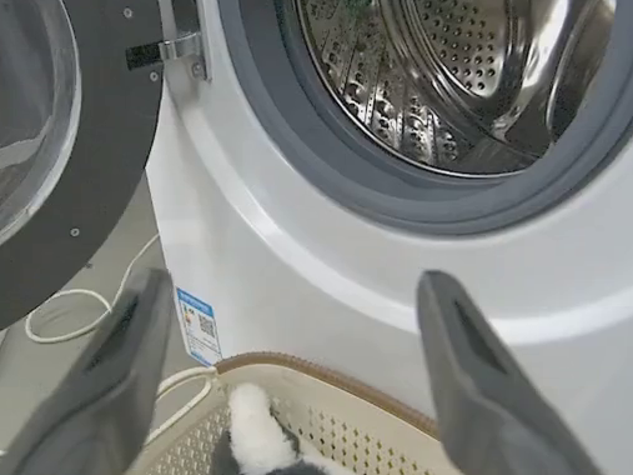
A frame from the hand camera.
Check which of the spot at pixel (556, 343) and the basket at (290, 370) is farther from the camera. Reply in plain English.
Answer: The basket at (290, 370) is the more distant one.
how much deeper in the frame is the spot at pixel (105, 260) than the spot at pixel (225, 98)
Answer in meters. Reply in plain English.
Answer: My estimate is 0.531 m.
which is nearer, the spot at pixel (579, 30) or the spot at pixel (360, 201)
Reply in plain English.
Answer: The spot at pixel (360, 201) is closer to the camera.
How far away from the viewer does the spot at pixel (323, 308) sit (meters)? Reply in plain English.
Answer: It's 0.562 m away.
